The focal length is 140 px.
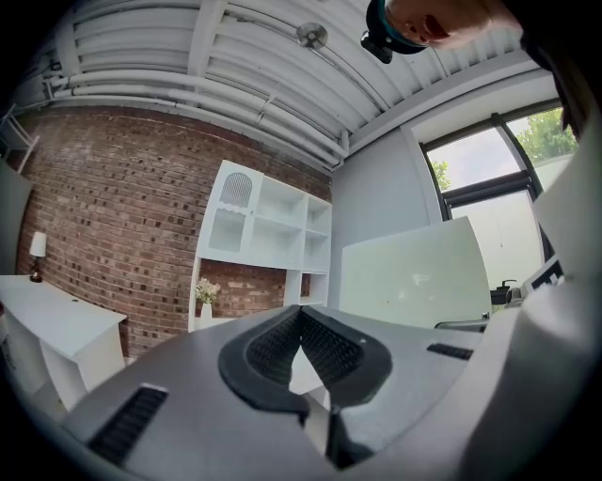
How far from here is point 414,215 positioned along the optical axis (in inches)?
39.41

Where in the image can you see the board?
(423, 277)

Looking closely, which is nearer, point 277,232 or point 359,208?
point 277,232

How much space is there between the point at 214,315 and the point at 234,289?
0.253 m

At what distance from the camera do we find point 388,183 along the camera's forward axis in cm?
124.5

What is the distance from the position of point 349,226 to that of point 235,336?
1638mm

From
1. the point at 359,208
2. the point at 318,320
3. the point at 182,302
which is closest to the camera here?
the point at 318,320

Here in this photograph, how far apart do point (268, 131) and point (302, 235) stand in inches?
45.50

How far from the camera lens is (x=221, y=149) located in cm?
112.9

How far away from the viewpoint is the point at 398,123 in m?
1.114

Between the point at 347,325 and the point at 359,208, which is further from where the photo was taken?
the point at 359,208

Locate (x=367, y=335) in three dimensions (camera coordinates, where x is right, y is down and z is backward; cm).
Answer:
(3.5, 5.1, -6.2)

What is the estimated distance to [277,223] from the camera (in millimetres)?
1030

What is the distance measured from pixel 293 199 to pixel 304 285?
824 mm

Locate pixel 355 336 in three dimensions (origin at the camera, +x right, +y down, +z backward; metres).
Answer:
(0.028, 0.051, -0.062)

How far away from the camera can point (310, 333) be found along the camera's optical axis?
0.303 ft

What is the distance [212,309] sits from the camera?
909 millimetres

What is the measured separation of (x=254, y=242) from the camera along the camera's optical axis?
1116mm
